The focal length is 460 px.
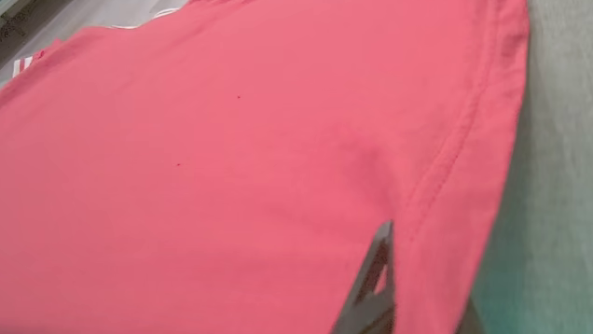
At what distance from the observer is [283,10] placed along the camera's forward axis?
0.27 meters

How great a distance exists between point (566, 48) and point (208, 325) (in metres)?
0.15

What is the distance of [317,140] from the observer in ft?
0.57

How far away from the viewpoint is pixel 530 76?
5.94 inches

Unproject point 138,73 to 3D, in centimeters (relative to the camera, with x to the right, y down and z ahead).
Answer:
(-9.0, -5.4, 30.0)

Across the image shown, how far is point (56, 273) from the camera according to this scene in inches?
7.39

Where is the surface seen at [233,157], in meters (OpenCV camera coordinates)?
(-0.023, -0.004, 0.191)

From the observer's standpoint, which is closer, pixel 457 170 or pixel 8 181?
pixel 457 170

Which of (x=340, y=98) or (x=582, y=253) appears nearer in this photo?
(x=582, y=253)

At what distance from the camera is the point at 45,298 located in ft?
0.59

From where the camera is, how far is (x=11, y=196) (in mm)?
253

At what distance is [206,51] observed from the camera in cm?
28.1

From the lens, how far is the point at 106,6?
2.08m

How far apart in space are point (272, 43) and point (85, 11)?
85.04 inches

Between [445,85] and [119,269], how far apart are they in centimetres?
12.8

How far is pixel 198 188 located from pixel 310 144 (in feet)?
0.15

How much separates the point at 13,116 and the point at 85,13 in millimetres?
2006

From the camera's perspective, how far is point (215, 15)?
316 millimetres

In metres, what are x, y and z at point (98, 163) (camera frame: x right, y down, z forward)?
(-0.089, -0.001, 0.237)

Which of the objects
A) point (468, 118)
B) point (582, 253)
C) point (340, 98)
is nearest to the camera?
point (582, 253)

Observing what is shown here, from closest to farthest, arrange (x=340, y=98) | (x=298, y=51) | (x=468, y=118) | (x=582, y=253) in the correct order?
(x=582, y=253), (x=468, y=118), (x=340, y=98), (x=298, y=51)

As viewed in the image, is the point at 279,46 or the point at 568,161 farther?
the point at 279,46

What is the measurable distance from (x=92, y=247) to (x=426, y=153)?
0.430 ft
